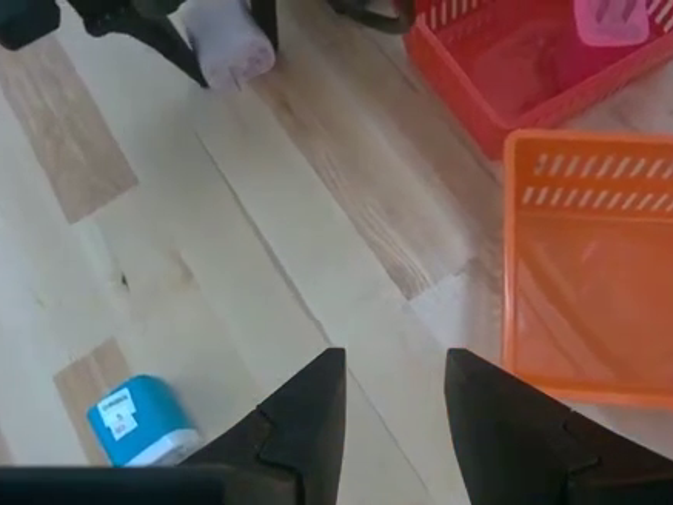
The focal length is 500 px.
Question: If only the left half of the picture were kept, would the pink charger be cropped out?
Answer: yes

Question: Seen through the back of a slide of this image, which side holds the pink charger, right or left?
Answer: left

